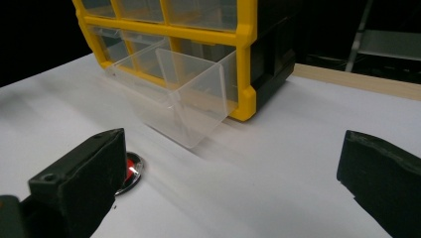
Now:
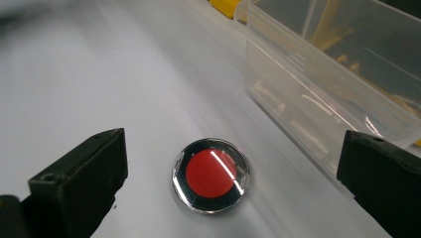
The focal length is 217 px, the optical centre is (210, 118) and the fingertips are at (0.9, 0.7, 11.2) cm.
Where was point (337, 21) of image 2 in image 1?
[189, 69]
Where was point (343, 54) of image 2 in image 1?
[200, 85]
